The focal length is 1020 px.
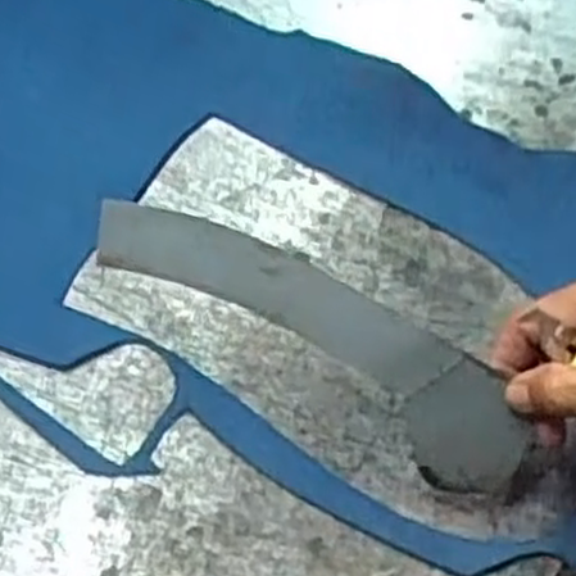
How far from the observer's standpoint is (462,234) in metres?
0.583

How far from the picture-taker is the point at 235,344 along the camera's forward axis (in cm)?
53.8

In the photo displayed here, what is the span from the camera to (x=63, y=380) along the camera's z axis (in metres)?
0.523

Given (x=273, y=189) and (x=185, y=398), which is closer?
(x=185, y=398)

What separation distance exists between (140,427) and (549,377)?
0.658 feet

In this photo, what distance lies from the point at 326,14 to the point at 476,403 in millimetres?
324

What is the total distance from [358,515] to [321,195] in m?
0.190

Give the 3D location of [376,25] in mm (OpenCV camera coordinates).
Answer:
(59, -175, 665)

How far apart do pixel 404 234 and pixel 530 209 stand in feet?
0.247

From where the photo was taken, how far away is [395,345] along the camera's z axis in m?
0.478

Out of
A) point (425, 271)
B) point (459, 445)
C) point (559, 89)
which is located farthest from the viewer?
point (559, 89)

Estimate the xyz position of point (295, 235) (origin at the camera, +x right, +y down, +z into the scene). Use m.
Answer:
(0.004, -0.030, 0.578)

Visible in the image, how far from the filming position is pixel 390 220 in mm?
588

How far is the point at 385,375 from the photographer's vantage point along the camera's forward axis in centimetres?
48.4

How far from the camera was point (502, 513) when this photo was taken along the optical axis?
0.495 metres

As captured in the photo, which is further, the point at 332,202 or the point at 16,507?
the point at 332,202

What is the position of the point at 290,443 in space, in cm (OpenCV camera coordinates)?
(0.1, 7.6, 51.1)

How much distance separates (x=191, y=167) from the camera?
0.595 m

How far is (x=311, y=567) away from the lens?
18.95 inches

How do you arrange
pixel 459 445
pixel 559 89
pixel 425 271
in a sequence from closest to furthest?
pixel 459 445
pixel 425 271
pixel 559 89

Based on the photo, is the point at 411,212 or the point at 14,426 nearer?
the point at 14,426

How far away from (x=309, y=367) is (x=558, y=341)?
134 millimetres

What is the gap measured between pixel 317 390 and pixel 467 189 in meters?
0.155
